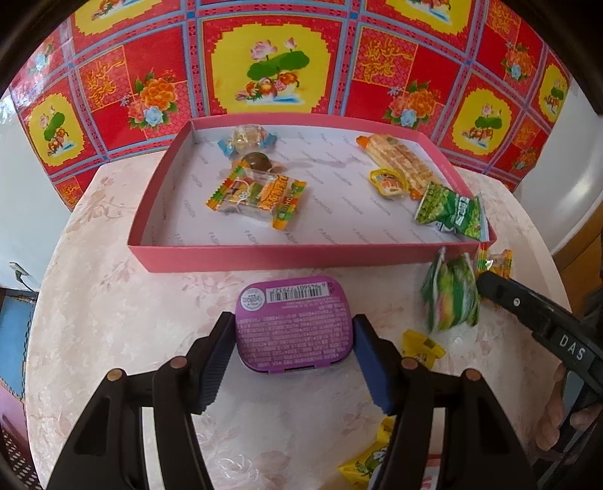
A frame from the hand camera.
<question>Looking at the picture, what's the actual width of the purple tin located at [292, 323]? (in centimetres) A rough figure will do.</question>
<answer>The physical width of the purple tin located at [292, 323] comes out to 6 cm.</answer>
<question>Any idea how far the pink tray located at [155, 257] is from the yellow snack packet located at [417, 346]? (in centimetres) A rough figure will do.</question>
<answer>The distance from the pink tray located at [155, 257] to the yellow snack packet located at [417, 346] is 16 cm.</answer>
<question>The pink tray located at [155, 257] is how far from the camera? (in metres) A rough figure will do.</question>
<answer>Looking through the camera, the pink tray located at [155, 257] is about 0.12 m away.</answer>
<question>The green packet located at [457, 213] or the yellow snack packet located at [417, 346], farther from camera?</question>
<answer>Of the green packet located at [457, 213] and the yellow snack packet located at [417, 346], the camera is farther from the green packet.</answer>
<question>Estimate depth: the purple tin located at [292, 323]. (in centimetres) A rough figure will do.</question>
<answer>Along the camera's viewing axis, the purple tin located at [292, 323] is 11 cm out.</answer>
